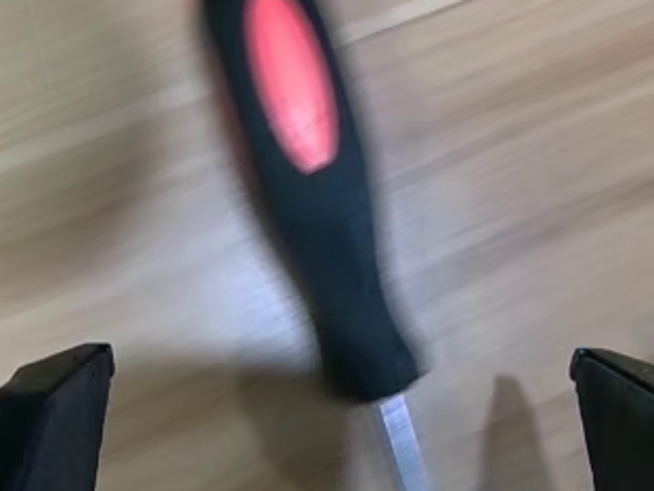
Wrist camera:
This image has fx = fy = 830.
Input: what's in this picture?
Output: A blurred close-up of a tool with a black and red handle and a metal shaft on a wood-grain surface, with dark gripper fingertips at the lower left and right edges.
Input: What's the distance to the black-and-orange-handled screwdriver at (304, 162) from the camera position?
Output: It's about 14.1 cm away.
Input: what depth is pixel (332, 139) at
Output: 14.2 cm.
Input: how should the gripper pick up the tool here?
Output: Close the fingers across the sides of the handle and keep the grip square to its length so it doesn't twist.
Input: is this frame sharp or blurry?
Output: Blurry, looks like motion blur
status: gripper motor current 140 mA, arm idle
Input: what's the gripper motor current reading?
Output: The gripper motor current is 140 mA.
